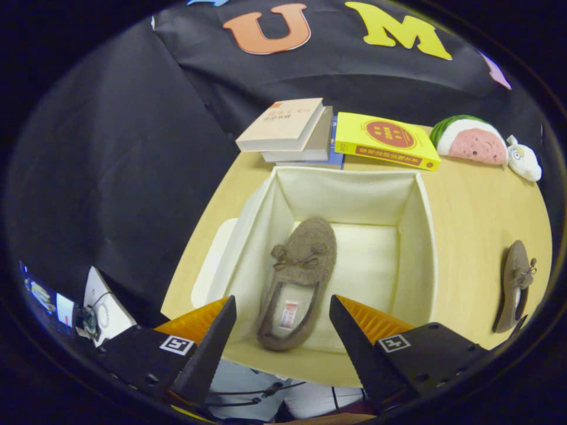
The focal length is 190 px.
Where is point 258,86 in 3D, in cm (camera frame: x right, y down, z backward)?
(-10.8, -60.3, -61.7)

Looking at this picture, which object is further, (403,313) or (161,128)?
(161,128)

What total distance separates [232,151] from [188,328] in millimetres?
957

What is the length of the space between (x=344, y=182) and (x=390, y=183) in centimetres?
6.0

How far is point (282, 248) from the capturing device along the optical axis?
274mm

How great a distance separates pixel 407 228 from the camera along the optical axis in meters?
0.230

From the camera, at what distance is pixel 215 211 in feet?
1.551

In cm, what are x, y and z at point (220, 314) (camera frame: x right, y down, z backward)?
(-4.3, 7.7, -10.3)

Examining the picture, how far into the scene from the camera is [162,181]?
2.186 ft

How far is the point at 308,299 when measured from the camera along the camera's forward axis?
248mm

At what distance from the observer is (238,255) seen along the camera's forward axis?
0.194m

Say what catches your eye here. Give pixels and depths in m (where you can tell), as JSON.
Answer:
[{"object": "tabletop", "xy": [478, 206]}, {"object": "open storage box", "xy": [424, 236], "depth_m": 0.156}, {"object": "watermelon plush", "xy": [469, 140]}]

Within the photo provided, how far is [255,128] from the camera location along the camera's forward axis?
0.457 metres

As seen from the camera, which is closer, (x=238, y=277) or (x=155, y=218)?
(x=238, y=277)

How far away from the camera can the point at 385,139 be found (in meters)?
0.378

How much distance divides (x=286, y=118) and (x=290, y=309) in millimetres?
499

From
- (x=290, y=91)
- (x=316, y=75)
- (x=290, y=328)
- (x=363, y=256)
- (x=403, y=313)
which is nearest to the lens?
(x=403, y=313)

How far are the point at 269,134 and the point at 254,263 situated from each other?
343mm
